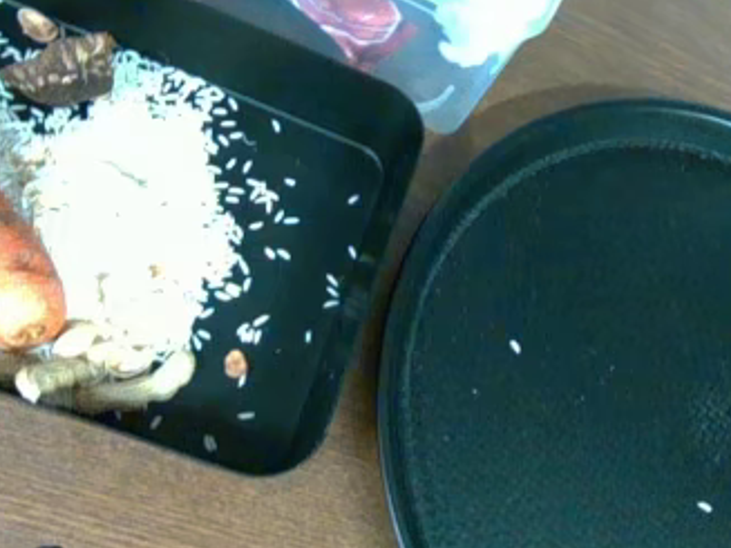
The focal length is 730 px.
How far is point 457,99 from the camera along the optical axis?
357 millimetres

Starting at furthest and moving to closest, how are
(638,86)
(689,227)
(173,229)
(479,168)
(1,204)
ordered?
1. (638,86)
2. (689,227)
3. (479,168)
4. (173,229)
5. (1,204)

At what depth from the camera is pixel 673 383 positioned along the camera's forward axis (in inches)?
14.04

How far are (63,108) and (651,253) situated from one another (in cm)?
29.8

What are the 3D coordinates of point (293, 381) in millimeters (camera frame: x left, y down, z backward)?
(30, 47, -317)

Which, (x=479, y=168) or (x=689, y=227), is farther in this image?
(x=689, y=227)

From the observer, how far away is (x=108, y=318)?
30.5 centimetres

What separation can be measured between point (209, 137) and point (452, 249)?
12.6 centimetres

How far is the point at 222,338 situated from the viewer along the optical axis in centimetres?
31.8

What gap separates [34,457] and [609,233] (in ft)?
0.952

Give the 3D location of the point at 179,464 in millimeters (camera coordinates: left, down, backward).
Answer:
(75, 77, -298)

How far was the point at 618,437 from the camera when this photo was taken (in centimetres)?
33.9

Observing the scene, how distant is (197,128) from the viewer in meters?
0.353

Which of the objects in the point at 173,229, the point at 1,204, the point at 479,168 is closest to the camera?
the point at 1,204

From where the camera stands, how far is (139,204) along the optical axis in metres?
0.324

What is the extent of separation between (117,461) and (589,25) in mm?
359

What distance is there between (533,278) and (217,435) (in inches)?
6.67

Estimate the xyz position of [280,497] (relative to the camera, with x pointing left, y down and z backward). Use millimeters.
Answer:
(35, 93, -301)

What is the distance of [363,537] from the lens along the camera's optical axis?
0.301 m

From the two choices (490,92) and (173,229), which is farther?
(490,92)

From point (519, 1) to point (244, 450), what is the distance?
0.218 m

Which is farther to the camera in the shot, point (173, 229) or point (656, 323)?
point (656, 323)

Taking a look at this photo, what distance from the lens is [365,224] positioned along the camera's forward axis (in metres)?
0.354
